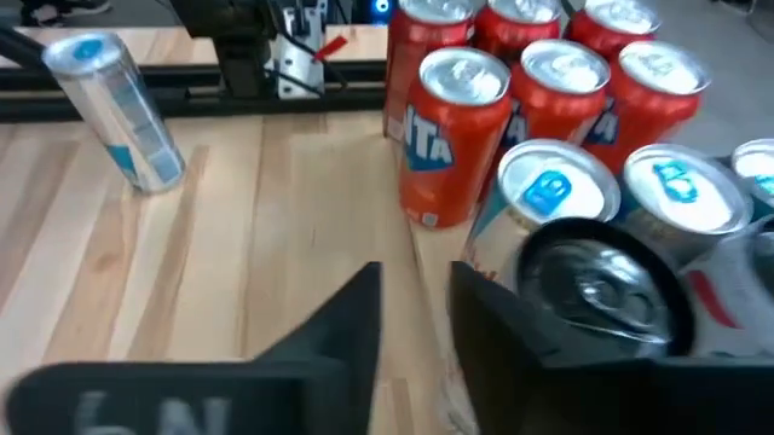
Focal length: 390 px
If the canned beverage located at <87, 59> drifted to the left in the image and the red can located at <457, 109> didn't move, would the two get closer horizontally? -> no
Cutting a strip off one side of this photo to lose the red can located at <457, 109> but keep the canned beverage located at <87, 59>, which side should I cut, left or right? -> right
